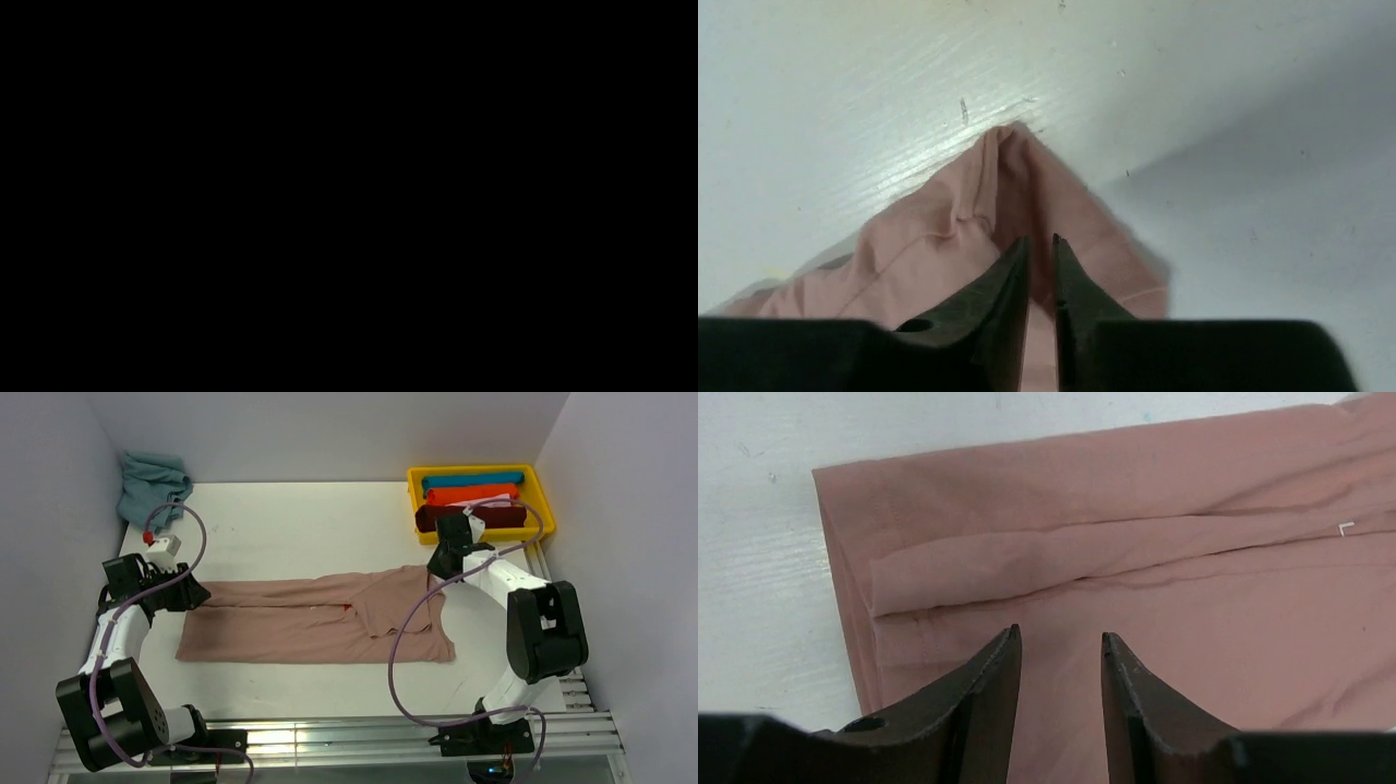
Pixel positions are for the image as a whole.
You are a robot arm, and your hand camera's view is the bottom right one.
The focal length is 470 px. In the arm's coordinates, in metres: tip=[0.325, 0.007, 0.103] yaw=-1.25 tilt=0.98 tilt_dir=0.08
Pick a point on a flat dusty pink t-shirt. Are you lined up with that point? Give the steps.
Flat dusty pink t-shirt: at (1176, 525)
Going straight down, the gripper lands at: (1005, 631)
Error right in the image ≈ 0.094 m
Error up in the image ≈ 0.059 m
Image right, in the arm's axes = (cos(yaw), sin(yaw)) = (cos(-1.25), sin(-1.25)) = (0.315, -0.949)
Image up, in the arm's axes = (-sin(yaw), cos(yaw)) = (0.949, 0.315)
Move = error right * image right + error up * image up = 0.094 * (0.315, -0.949) + 0.059 * (0.949, 0.315) = (0.086, -0.071) m
Target = tip + move = (0.325, 0.007) + (0.086, -0.071) = (0.411, -0.064) m
Distance to move = sqrt(0.086^2 + (-0.071)^2) = 0.112 m
Lined up (within 0.02 m)? 0.112 >= 0.02, so no
